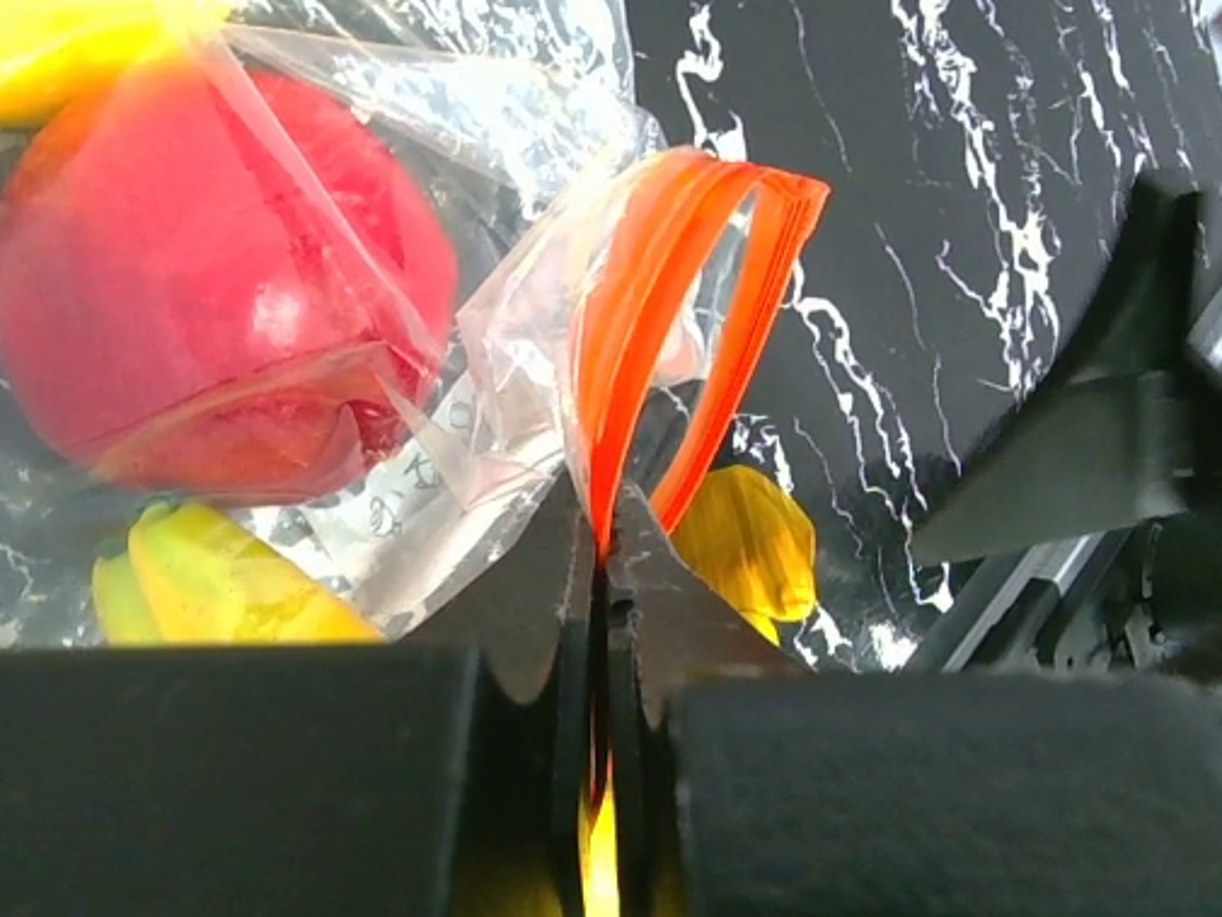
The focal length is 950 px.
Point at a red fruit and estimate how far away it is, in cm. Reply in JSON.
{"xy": [221, 272], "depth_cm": 15.4}
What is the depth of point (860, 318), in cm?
34.1
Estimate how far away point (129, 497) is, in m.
0.194
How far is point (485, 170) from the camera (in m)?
0.239
